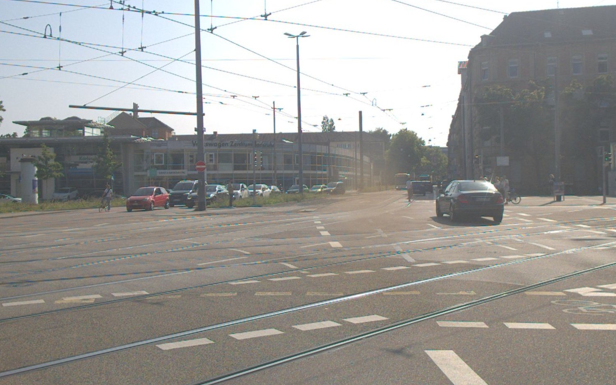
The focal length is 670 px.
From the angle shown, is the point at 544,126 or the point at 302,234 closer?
the point at 302,234

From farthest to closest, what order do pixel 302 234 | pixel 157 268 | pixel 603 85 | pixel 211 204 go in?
1. pixel 603 85
2. pixel 211 204
3. pixel 302 234
4. pixel 157 268

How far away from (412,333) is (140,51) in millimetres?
15786

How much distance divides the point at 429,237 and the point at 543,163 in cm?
5950

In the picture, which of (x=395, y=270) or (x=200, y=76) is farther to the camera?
(x=200, y=76)

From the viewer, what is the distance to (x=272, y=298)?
28.2 ft

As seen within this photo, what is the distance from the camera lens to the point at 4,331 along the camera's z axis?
275 inches

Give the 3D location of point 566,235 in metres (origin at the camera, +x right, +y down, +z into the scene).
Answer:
(6.64, 1.04, 17.31)

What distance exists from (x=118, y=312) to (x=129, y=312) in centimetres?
19

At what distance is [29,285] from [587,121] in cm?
6566

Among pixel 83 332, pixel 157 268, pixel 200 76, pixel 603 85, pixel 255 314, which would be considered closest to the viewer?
pixel 83 332

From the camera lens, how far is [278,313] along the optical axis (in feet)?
25.1

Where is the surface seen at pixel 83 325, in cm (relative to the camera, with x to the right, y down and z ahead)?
(-243, 137, 718)

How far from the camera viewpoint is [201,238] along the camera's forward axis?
18.9 meters

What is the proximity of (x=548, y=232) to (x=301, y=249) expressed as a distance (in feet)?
25.0

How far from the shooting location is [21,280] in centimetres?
1076

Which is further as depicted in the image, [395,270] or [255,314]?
[395,270]

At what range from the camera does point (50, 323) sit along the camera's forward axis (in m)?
7.28

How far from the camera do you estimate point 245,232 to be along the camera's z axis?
69.9 ft

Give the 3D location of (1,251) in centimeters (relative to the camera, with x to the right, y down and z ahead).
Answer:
(-751, 139, 1624)

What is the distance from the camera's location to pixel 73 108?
130ft

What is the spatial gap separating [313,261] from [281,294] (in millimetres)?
3705

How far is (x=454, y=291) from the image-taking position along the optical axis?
895cm
